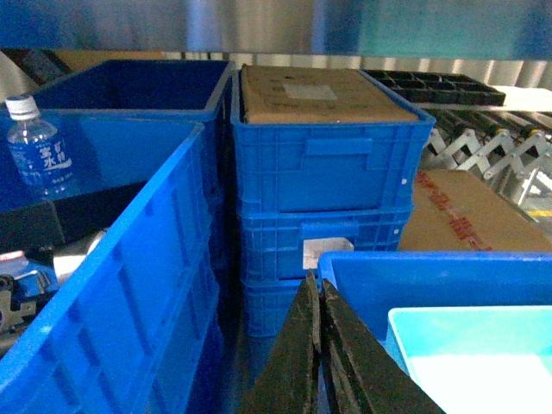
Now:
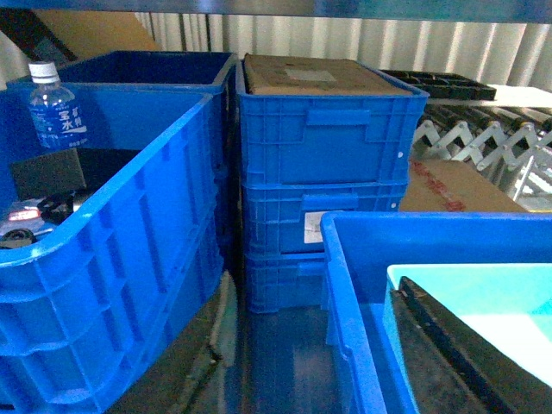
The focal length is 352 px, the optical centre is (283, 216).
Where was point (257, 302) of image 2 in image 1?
[254, 326]
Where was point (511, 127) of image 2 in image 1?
[520, 134]
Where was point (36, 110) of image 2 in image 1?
[15, 148]
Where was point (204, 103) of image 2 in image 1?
[195, 137]
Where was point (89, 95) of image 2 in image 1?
[74, 123]
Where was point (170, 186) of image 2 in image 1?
[155, 241]
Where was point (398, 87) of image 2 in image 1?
[402, 108]
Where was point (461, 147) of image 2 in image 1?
[468, 155]
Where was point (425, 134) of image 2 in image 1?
[431, 142]
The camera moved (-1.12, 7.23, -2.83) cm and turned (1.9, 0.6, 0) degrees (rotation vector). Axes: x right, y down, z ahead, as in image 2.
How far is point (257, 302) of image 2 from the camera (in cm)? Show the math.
Match in image 1: (254, 326)
Lens distortion: small
With the camera's turn undone = (254, 326) rotated by (-1.9, -0.6, 0) degrees = (250, 339)
Shift in y = 339 - 302 = 37 px
Pixels from centre = 339 - 216 = 123 px
Depth = (focal length * move down - pixels from centre * move ahead) / shift = (352 * 7.23 - 123 * (-2.83)) / 37 = (2544.96 - (-348.09)) / 37 = 2893.05 / 37 = 78.2 cm
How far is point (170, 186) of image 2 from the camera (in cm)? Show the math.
Match in image 1: (155, 241)
Lens distortion: small
With the camera's turn undone = (155, 241) rotated by (-1.9, -0.6, 0) degrees = (150, 253)
Shift in y = 253 - 186 = 67 px
Pixels from centre = 253 - 216 = 37 px
Depth = (focal length * move down - pixels from centre * move ahead) / shift = (352 * 7.23 - 37 * (-2.83)) / 67 = (2544.96 - (-104.71)) / 67 = 2649.67 / 67 = 39.5 cm
